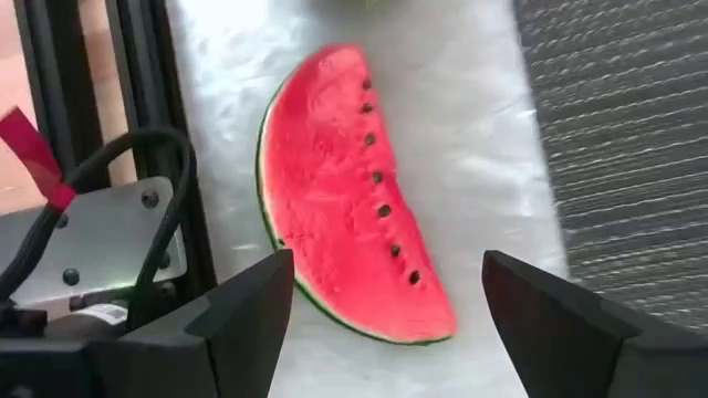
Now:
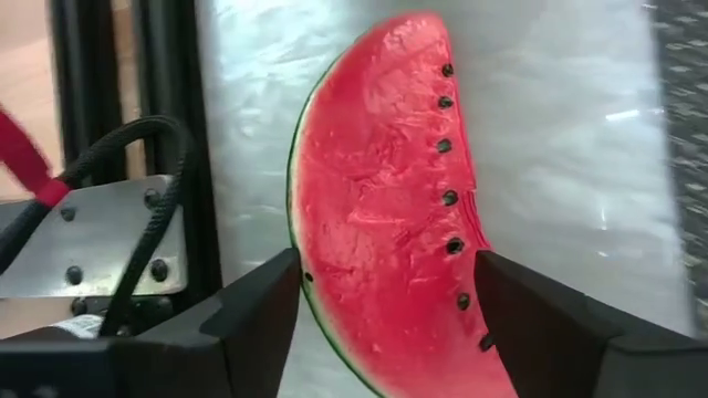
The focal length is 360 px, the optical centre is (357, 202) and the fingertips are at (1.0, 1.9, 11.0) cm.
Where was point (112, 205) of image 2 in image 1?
[111, 207]
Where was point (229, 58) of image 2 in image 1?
[206, 77]
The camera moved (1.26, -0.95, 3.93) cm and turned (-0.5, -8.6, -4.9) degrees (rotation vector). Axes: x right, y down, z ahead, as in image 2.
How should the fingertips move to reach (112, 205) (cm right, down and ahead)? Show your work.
Match in image 1: (111, 207)
Lens distortion: small
With the camera's turn undone = (111, 207) rotated by (0.5, 8.6, 4.9) degrees = (184, 186)
Parallax in x = 184 − 112 = 72 px
Pixels from centre = 184 − 357 = -173 px
Depth = (focal length × move right − pixels from centre × move ahead) ÷ parallax = (360 × 1.26 − (-173) × 3.93) ÷ 72 = (453.6 − (-679.89)) ÷ 72 = 1133.49 ÷ 72 = 15.7 cm
Right of the camera = (x − centre x) × depth ÷ focal length = (112 − 357) × 15.7 ÷ 360 = -10.7 cm
Down from the camera = (y − centre y) × depth ÷ focal length = (205 − 202) × 15.7 ÷ 360 = 0.1 cm
Offset = (right, down, depth) − fingertips = (-10.7, 0.1, 15.7) − (1.0, 1.9, 11.0) = (-11.7, -1.8, 4.7) cm
Between the fingers? no
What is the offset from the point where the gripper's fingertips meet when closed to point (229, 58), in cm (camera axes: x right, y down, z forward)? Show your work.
Match in image 1: (206, 77)
Lens distortion: small
With the camera's turn undone = (206, 77) rotated by (0.5, 8.6, 4.9) degrees = (276, 70)
Parallax in x = 276 − 229 = 47 px
Pixels from centre = 276 − 357 = -81 px
Depth = (focal length × move right − pixels from centre × move ahead) ÷ parallax = (360 × 1.26 − (-81) × 3.93) ÷ 47 = (453.6 − (-318.33)) ÷ 47 = 771.93 ÷ 47 = 16.4 cm
Right of the camera = (x − centre x) × depth ÷ focal length = (229 − 357) × 16.4 ÷ 360 = -5.8 cm
Down from the camera = (y − centre y) × depth ÷ focal length = (58 − 202) × 16.4 ÷ 360 = -6.6 cm
Offset = (right, down, depth) − fingertips = (-5.8, -6.6, 16.4) − (1.0, 1.9, 11.0) = (-6.8, -8.5, 5.4) cm
Between the fingers? no
